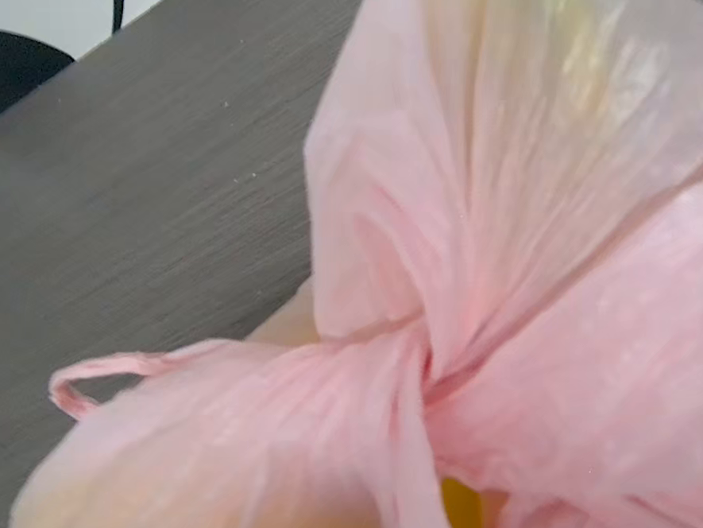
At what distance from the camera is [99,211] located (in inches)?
17.12

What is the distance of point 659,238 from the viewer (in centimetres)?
7.0

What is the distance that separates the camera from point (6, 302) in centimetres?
44.2

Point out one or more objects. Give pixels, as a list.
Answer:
- fruit (458, 516)
- knot (417, 368)

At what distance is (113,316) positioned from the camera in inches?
15.06

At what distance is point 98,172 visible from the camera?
0.457 m

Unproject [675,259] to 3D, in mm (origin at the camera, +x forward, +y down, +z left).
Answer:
(69, 0, -44)

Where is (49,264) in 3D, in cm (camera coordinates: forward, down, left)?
(43.8, 0.3, 23.6)

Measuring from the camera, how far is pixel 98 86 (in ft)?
1.664

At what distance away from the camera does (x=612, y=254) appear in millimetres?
72

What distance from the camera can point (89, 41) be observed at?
563mm
